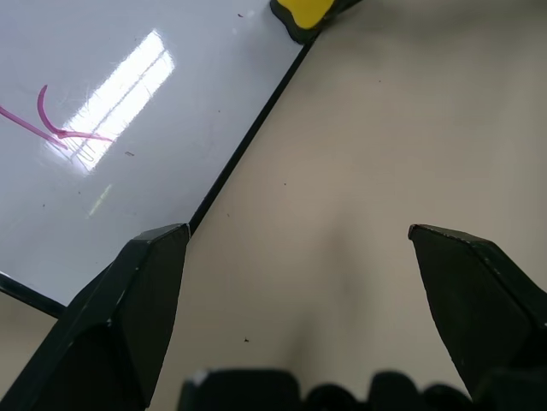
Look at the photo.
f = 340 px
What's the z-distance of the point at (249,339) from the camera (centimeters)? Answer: 13.4cm
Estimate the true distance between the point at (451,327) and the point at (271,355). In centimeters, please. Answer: 7.8cm
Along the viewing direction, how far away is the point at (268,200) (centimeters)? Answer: 17.1cm
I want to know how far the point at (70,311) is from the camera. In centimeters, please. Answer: 6.0cm
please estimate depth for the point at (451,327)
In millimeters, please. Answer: 80mm
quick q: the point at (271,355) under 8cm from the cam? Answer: nope
